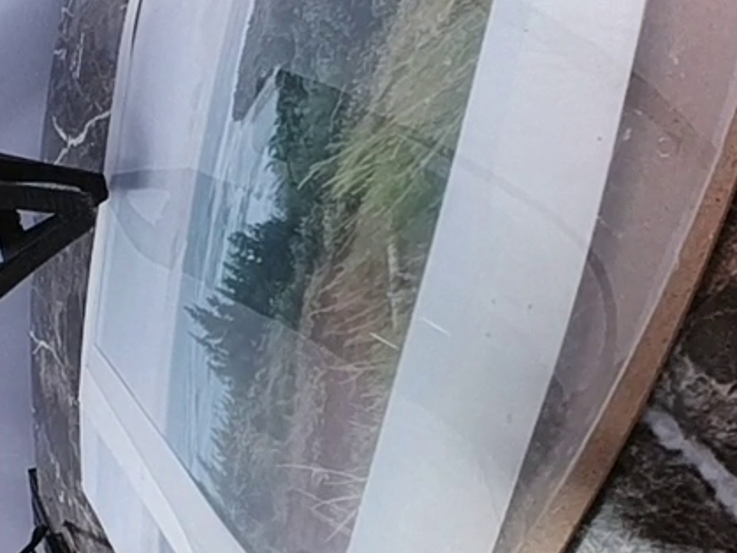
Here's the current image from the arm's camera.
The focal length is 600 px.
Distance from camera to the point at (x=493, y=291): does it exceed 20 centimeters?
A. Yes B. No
B
